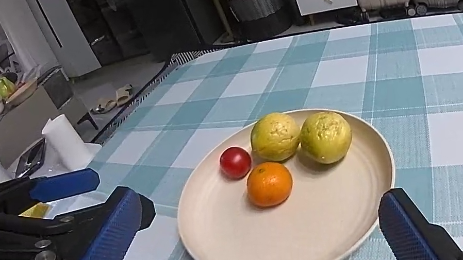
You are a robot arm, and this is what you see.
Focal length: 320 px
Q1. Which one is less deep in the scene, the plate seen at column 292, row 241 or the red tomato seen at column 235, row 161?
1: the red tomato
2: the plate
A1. 2: the plate

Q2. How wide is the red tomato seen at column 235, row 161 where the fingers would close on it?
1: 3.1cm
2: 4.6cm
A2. 1: 3.1cm

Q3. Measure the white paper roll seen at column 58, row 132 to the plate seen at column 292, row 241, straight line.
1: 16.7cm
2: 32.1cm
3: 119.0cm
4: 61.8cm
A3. 4: 61.8cm

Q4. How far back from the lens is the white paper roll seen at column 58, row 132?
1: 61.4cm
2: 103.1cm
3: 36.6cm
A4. 1: 61.4cm

